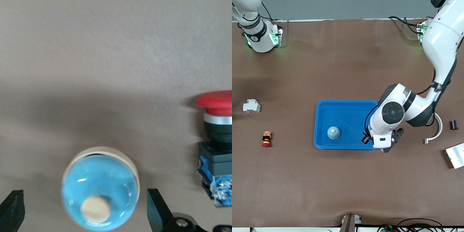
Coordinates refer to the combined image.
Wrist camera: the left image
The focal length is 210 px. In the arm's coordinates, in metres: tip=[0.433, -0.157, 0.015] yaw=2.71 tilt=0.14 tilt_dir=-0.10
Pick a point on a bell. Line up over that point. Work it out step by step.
Bell: pixel (101, 195)
Where the gripper would land: (85, 193)
Offset right in the picture: about 0.014 m
Offset up in the picture: about 0.010 m
Picture right, in the arm's axes = (cos(yaw), sin(yaw)) = (cos(2.71), sin(2.71)) = (-0.908, 0.418)
Picture up, in the arm's axes = (-sin(yaw), cos(yaw)) = (-0.418, -0.908)
Move = offset right * picture right + offset up * picture up = 0.014 * (-0.908, 0.418) + 0.010 * (-0.418, -0.908) = (-0.017, -0.003) m
Target = tip + move = (0.433, -0.157) + (-0.017, -0.003) = (0.416, -0.160) m
Distance to move = sqrt((-0.017)^2 + (-0.003)^2) = 0.017 m
Lined up already (within 0.02 m)? 0.017 < 0.02, so yes
